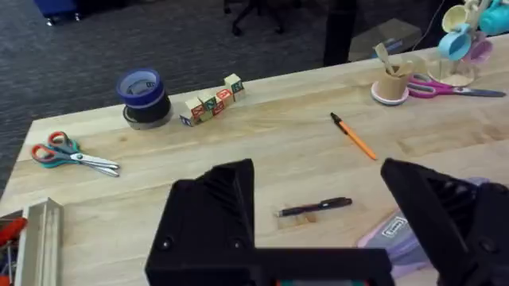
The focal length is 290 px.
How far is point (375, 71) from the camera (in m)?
0.73
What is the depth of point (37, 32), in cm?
280.0
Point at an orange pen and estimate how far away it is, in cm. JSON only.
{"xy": [338, 121], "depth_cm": 63.6}
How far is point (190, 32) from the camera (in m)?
2.54
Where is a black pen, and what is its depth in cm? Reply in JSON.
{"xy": [335, 202], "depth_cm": 52.4}
